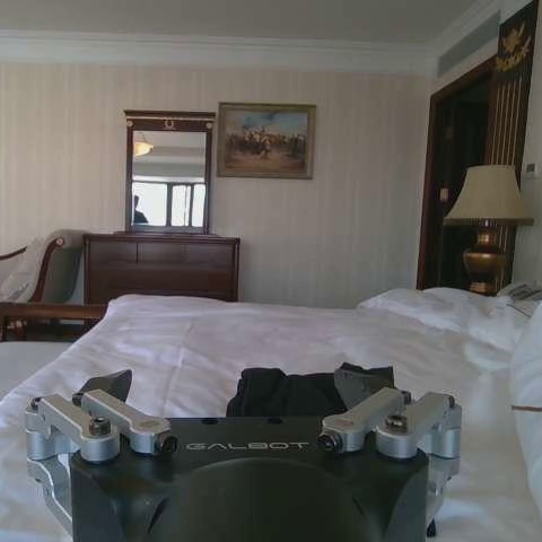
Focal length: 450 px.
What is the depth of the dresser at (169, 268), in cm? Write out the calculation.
Actual size ≈ 111.1 cm
Opposite edges: (85, 268), (237, 268)
Size in the image = 237 − 85 = 152 px
Distance from the camera = focal length × actual size ÷ size in the image = 450 × 111.1 ÷ 152 = 328.9 cm
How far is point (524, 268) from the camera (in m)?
2.44
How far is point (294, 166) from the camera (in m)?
3.64
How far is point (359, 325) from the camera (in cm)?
132.3
